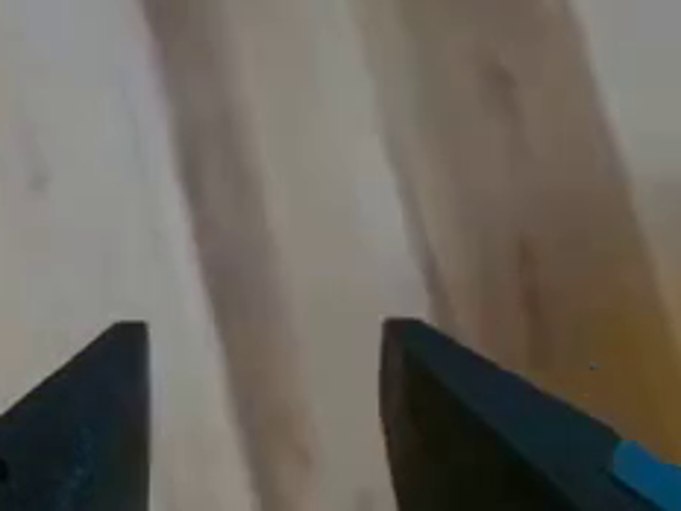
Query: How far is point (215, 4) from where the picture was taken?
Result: Close to 20.3 cm.
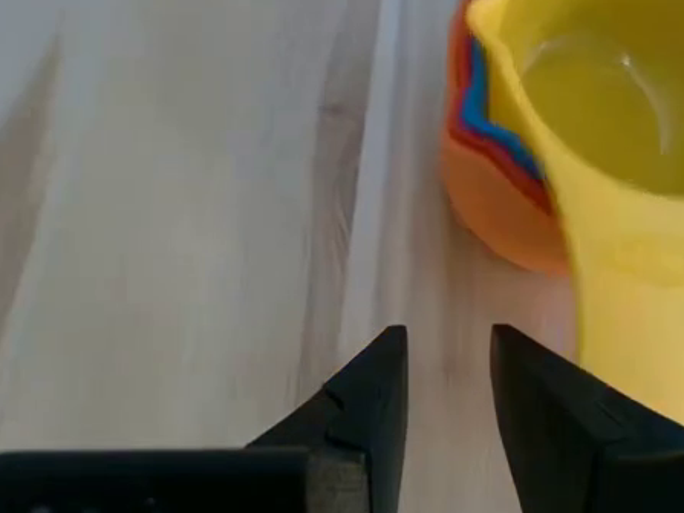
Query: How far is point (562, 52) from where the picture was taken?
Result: Close to 12.8 cm.
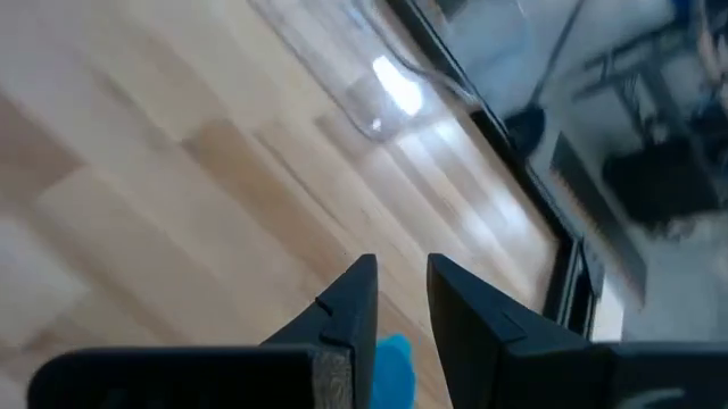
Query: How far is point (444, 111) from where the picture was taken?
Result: Close to 40.7 cm.
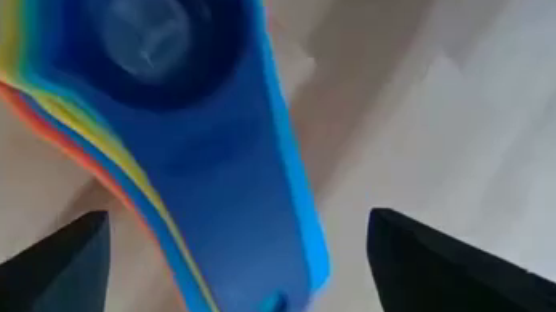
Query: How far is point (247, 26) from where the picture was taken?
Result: Close to 14.6 cm.
